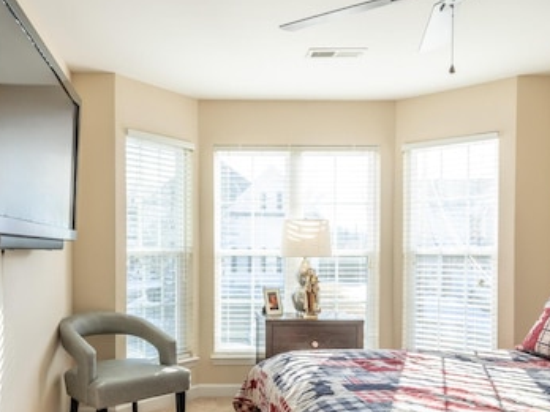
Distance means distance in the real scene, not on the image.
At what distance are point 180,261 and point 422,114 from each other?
230 centimetres

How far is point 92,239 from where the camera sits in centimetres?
366

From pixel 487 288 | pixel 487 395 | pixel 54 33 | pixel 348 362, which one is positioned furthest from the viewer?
pixel 487 288

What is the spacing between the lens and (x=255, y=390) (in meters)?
2.73

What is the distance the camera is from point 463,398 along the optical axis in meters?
1.93

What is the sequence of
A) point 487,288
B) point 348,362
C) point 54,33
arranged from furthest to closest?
point 487,288 > point 54,33 > point 348,362

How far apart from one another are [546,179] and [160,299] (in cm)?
303

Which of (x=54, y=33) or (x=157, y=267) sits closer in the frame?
(x=54, y=33)

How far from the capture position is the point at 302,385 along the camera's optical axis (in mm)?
2138

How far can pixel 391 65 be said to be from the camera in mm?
3572

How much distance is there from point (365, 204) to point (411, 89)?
3.20 ft

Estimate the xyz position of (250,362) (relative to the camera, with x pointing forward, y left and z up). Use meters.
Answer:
(4.16, 0.20, -1.31)

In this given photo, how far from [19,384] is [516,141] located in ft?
11.7

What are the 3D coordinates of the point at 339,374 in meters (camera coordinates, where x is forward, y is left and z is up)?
(2.26, -0.29, -0.77)

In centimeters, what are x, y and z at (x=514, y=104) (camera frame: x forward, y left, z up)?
(382, -173, 72)

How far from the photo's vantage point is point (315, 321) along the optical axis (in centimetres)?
362

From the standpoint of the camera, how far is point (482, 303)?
3889 mm

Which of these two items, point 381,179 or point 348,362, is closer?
point 348,362

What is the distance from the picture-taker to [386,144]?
4383mm

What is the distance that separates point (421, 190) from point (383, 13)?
1.79 meters

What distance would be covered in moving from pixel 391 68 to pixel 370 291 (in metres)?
1.77

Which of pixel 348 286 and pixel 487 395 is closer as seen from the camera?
pixel 487 395

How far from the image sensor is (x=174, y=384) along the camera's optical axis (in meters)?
3.04
